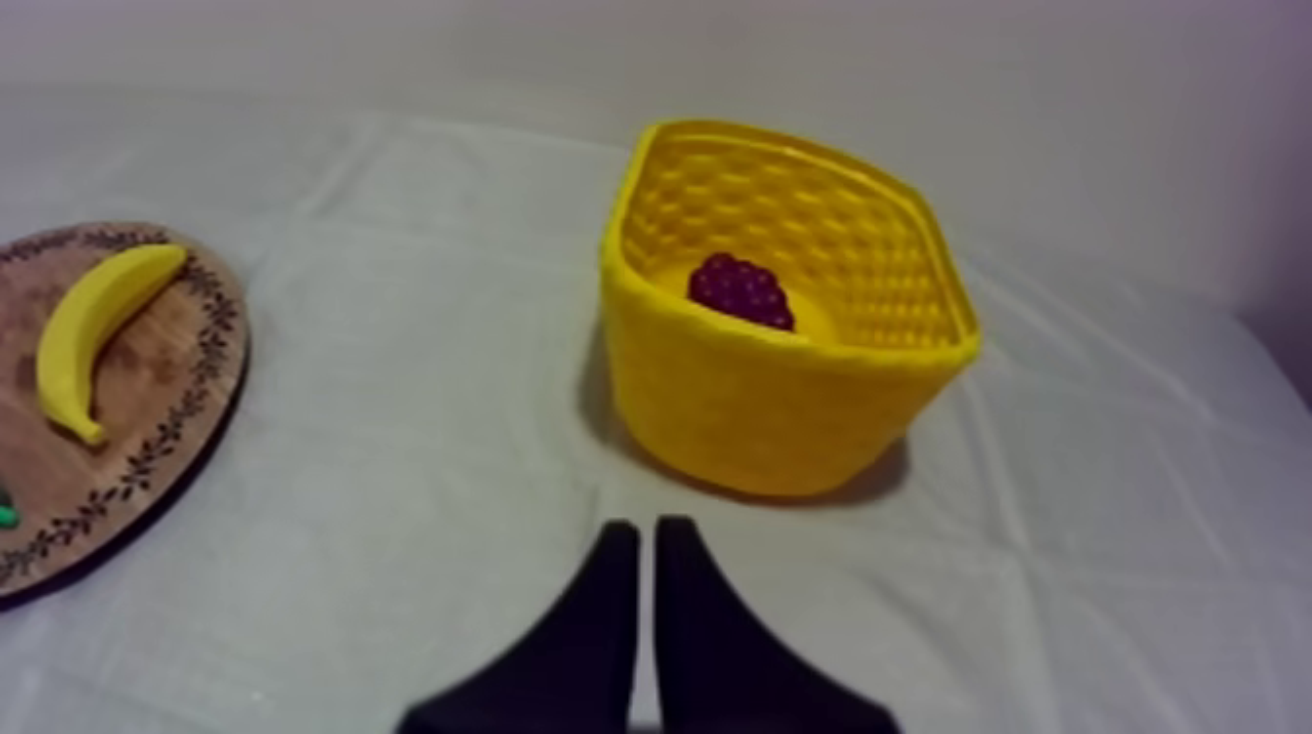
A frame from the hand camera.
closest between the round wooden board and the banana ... The round wooden board
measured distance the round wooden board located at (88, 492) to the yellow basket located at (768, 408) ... 315 millimetres
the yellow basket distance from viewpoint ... 318 millimetres
